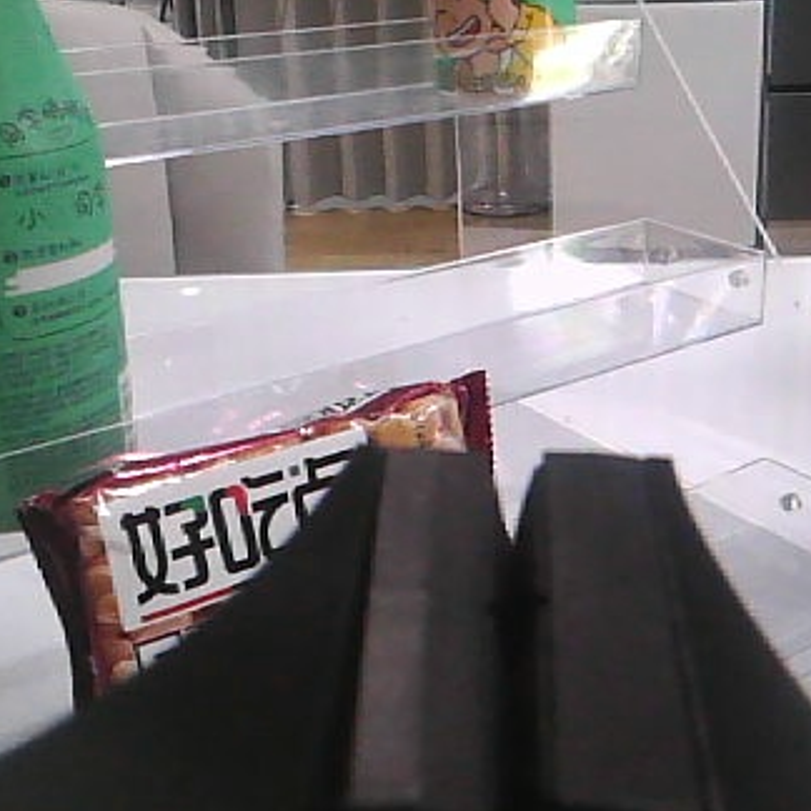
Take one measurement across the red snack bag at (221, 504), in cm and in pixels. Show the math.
True size ≈ 12.4 cm
Edges: (56, 602), (427, 383)
Apparent size = √((427 − 56)² + (602 − 383)²) = 431 px
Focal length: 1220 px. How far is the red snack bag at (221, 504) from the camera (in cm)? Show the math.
Distance from the camera = focal length × true size ÷ apparent size = 1220 × 12.4 ÷ 431 = 35.1 cm
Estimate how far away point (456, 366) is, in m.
0.42
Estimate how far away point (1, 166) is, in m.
0.33
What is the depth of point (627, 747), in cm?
7.2
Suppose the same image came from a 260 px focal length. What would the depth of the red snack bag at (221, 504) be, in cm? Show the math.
Distance from the camera = focal length × true size ÷ apparent size = 260 × 12.4 ÷ 431 = 7.5 cm
